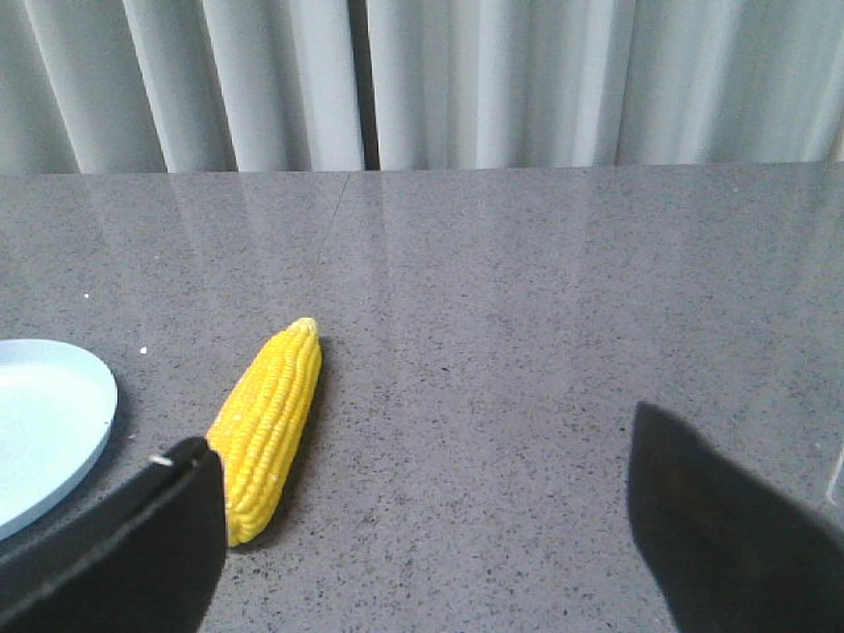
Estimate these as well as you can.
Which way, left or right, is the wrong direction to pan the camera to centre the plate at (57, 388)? right
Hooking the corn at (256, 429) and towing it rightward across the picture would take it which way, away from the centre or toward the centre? toward the centre
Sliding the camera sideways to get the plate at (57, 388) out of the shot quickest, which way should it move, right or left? right
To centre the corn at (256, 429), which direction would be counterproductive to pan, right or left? right
